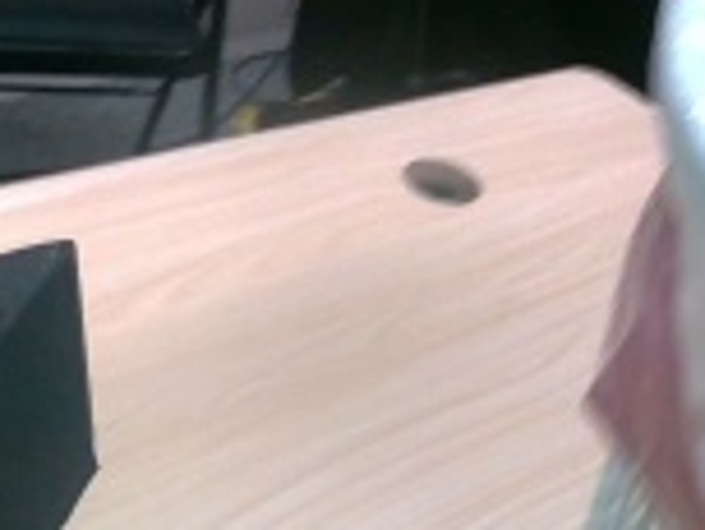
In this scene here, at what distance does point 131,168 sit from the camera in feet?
1.818

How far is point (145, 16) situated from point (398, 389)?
0.888m

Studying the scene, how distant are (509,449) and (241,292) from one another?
0.148 metres

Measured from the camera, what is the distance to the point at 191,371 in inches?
17.31

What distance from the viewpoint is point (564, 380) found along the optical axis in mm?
493

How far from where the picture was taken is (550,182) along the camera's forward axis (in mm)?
648

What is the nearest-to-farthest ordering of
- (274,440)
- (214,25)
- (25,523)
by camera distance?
(25,523) < (274,440) < (214,25)

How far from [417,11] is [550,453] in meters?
1.380

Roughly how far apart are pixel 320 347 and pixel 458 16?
1.395 meters

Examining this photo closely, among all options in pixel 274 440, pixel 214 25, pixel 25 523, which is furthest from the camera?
pixel 214 25

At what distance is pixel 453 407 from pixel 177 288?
0.143 m

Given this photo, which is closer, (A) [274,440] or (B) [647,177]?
(A) [274,440]

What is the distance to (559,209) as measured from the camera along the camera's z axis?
621 mm

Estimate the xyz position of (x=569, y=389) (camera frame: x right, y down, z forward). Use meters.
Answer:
(0.105, 0.060, 0.487)

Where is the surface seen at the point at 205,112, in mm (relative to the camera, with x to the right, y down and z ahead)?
(-201, -208, 1358)

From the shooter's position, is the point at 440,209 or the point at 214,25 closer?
the point at 440,209

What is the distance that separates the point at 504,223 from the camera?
59.3cm

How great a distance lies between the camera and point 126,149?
1.740 m

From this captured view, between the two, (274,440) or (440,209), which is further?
(440,209)

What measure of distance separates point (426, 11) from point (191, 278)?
1340mm

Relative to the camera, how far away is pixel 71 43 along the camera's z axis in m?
1.169

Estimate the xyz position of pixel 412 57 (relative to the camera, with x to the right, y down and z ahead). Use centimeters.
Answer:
(10.8, -37.2, 177.7)

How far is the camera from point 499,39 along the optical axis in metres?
1.744
